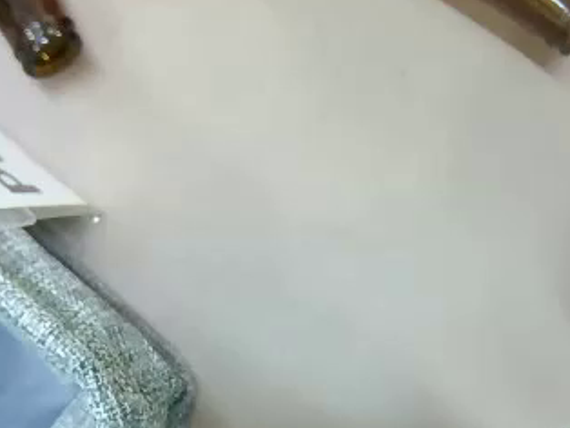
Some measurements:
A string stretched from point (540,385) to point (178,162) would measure 7in.
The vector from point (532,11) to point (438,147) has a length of 3in.
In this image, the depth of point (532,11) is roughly 10in.
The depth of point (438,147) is 11in.
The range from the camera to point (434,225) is 10in.
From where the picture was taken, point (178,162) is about 10in away.
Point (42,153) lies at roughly 10in from the camera.
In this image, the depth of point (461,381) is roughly 10in.
